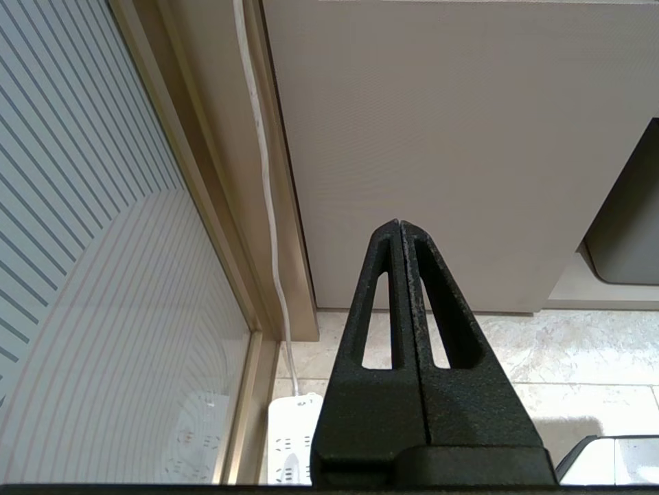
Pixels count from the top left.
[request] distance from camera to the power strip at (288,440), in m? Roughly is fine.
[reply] 0.68
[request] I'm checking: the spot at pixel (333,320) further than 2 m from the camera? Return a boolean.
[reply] false
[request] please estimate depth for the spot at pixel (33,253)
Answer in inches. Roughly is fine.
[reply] 10
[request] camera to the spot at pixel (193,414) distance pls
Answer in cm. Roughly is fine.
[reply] 50
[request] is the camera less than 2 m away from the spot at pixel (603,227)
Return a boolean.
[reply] true
